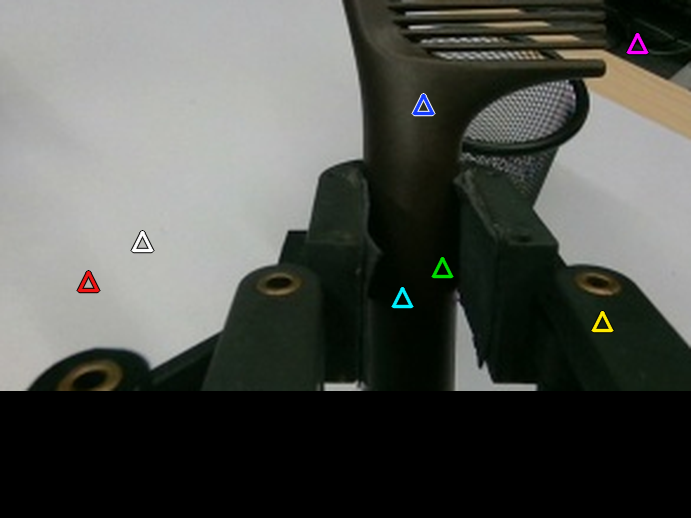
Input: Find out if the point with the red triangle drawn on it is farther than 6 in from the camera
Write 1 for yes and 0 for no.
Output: 1
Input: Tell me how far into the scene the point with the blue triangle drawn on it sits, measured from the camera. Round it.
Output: Approximately 3 in.
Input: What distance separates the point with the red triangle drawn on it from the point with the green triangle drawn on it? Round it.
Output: Approximately 9 in.
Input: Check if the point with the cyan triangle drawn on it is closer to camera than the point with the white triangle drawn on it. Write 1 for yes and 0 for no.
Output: 1
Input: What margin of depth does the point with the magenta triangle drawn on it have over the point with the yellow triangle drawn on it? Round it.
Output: Approximately 62 in.
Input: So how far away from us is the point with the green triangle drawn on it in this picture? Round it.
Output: Approximately 4 in.
